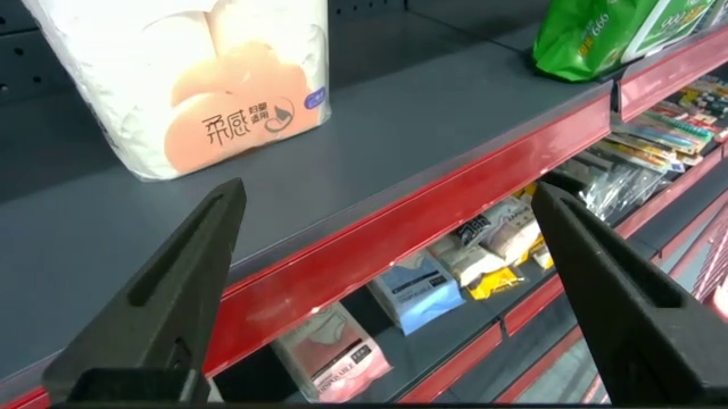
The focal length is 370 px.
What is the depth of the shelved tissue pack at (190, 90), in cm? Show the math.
True size ~ 15.6 cm
Edges: (79, 90), (327, 90)
Apparent size = 327 - 79 = 248 px
Distance from the camera = focal length * true size / apparent size = 370 * 15.6 / 248 = 23.3 cm
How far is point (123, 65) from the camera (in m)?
0.203
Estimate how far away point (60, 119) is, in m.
0.324
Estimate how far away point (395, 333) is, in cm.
63.2
